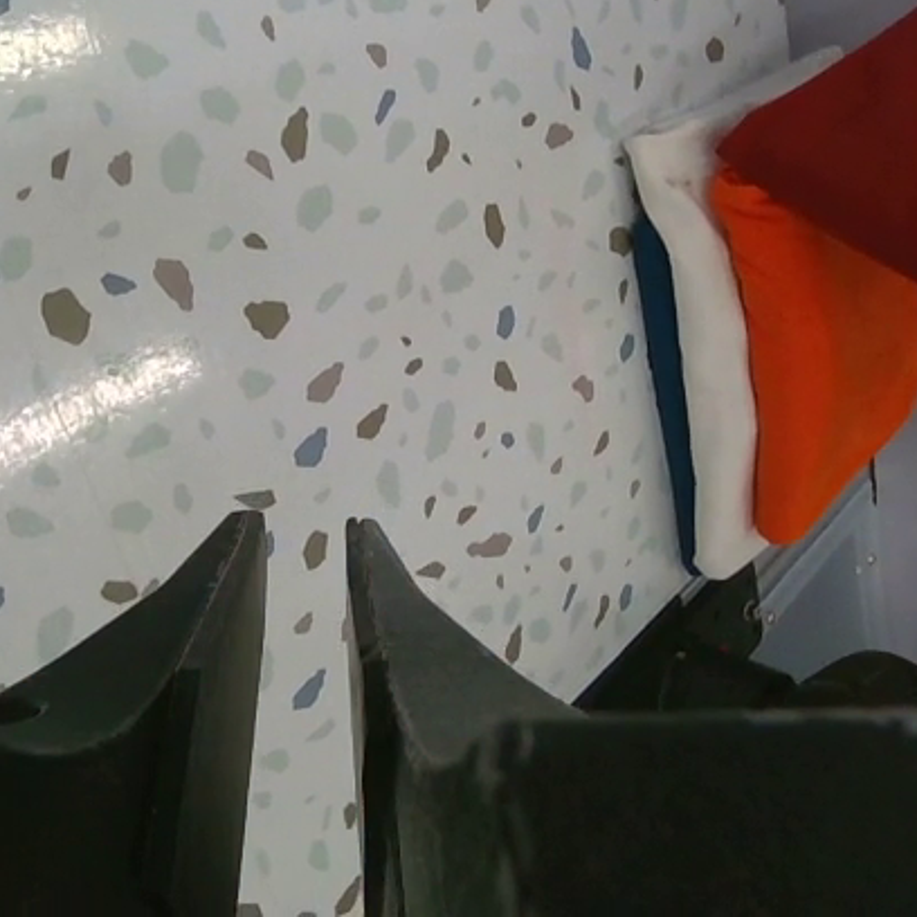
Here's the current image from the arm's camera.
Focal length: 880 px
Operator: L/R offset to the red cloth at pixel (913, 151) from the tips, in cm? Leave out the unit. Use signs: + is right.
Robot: 26.2
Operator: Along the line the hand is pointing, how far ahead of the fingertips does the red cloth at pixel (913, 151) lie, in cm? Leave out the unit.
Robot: 25.4
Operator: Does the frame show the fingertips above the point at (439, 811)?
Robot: yes
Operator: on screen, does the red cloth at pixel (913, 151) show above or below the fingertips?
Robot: above
